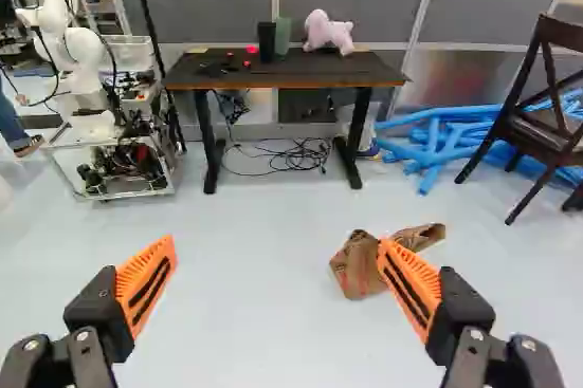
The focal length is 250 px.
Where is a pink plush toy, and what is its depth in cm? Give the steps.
Pixel: (329, 32)
Edge pixels: (304, 29), (350, 34)
Apparent span = √((350 - 304)² + (34 - 29)²) = 46 px
Physical span ≈ 24.6 cm
Depth = focal length × physical span / apparent span = 250 × 24.6 / 46 = 133.7 cm
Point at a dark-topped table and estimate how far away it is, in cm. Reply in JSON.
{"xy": [380, 72], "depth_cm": 115.7}
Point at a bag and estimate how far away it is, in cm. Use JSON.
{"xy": [357, 266], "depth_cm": 92.5}
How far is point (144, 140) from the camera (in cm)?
116.4
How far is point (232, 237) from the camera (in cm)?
126.1
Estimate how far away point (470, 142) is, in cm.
169.5
